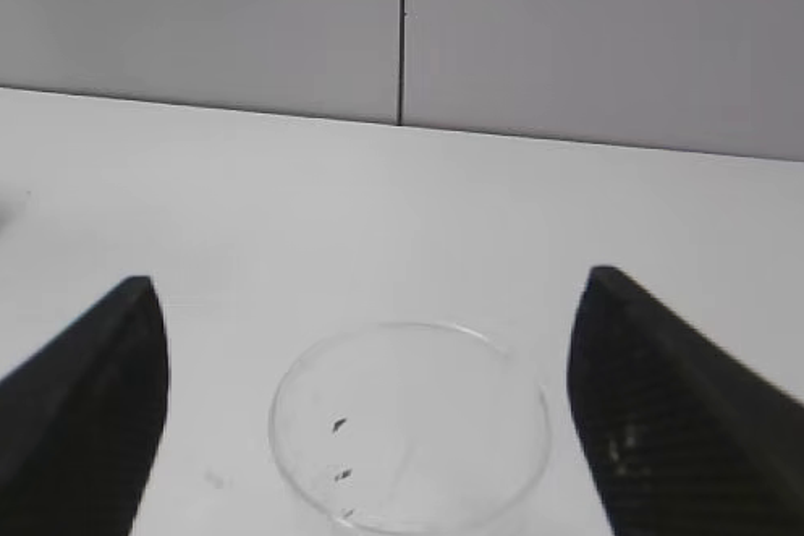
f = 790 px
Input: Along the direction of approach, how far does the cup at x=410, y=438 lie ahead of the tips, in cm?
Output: 13.6
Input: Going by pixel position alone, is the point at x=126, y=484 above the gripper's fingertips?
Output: no
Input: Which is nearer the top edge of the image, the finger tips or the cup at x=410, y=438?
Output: the finger tips
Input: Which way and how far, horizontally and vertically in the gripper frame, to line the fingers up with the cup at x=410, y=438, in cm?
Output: right 1.6, down 14.5
